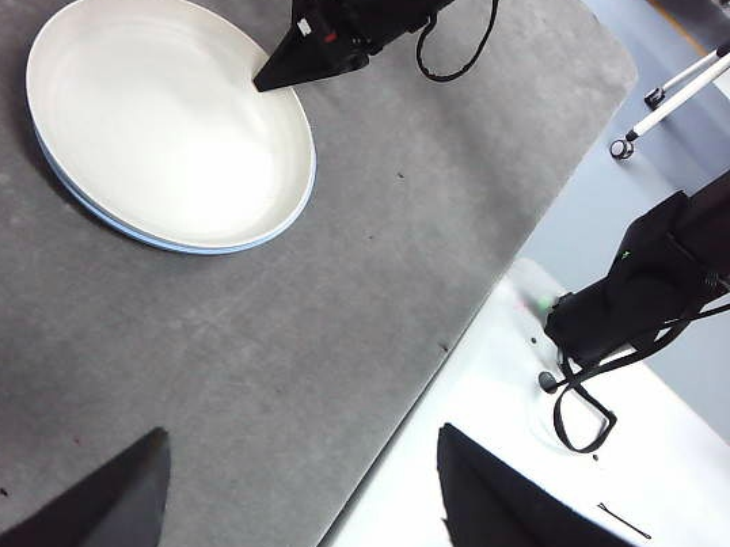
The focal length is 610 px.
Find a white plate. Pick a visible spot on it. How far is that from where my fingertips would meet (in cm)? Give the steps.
Where the fingertips would meet: at (310, 443), depth ≈ 12.3 cm
White plate: at (162, 120), depth ≈ 45.3 cm
Ahead = object depth - fingertip depth = 45.3 - 12.3 = 33.0 cm
Right of the fingertips ≈ -10.6 cm
Down from the fingertips ≈ -15.8 cm
Straight-line distance = sqrt(ahead^2 + right^2 + down^2) = sqrt(33.0^2 + (-10.6)^2 + (-15.8)^2) = 38.1 cm
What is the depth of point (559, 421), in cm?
50.6
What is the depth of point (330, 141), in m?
0.528
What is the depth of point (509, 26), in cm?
73.7
